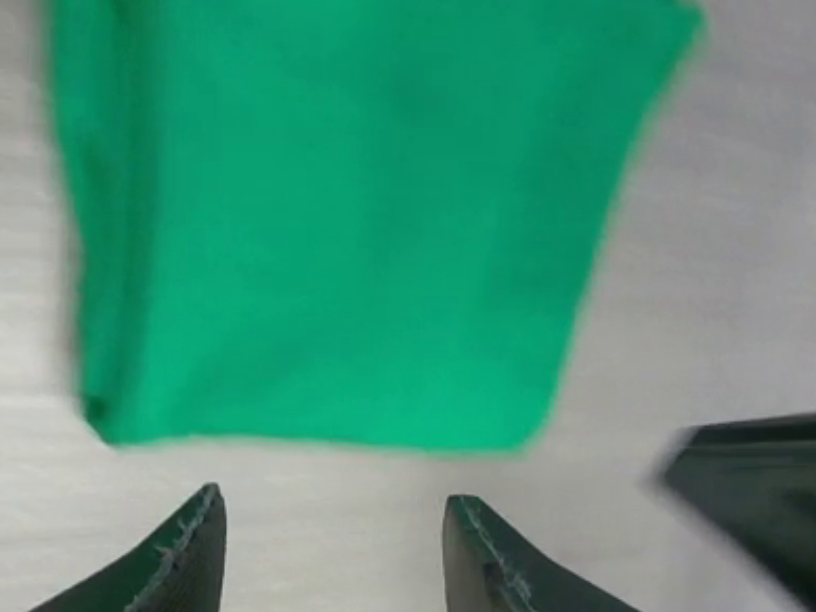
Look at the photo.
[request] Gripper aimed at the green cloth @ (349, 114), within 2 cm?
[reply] no
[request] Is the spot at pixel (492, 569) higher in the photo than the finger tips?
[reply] no
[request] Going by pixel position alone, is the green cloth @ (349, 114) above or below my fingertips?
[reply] above
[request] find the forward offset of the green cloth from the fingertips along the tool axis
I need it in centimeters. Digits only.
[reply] 18.3
